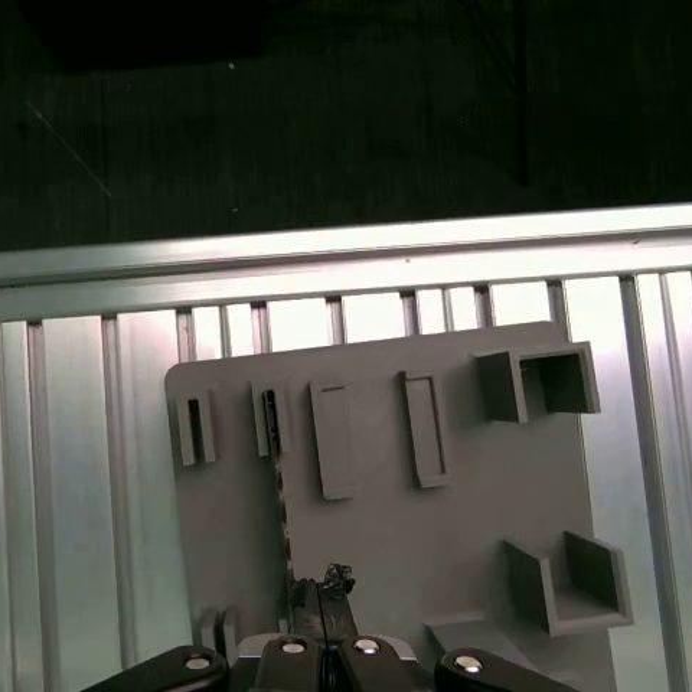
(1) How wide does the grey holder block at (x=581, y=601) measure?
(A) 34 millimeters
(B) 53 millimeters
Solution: B
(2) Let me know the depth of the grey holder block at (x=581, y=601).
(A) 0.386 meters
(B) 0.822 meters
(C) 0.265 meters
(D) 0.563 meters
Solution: C
